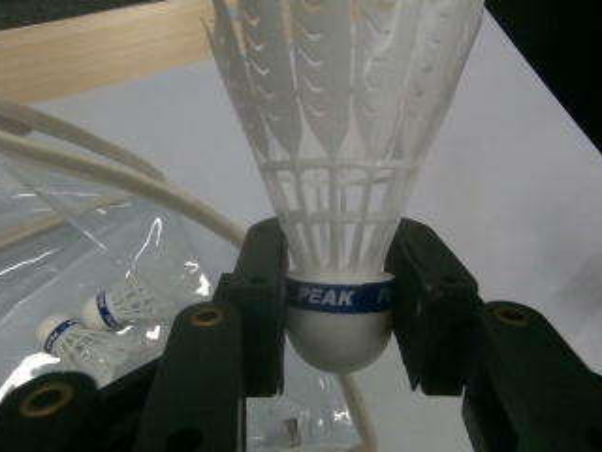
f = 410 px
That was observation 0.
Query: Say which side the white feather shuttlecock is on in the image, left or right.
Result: left
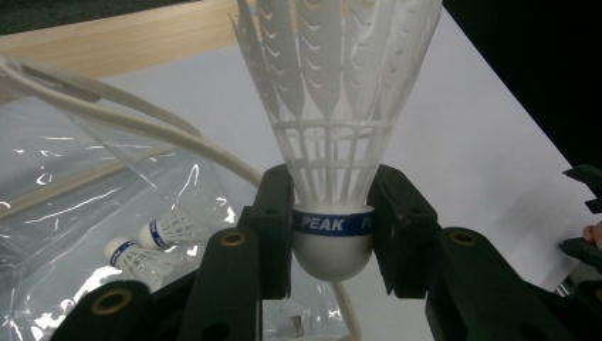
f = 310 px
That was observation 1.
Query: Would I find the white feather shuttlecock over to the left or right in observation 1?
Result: left
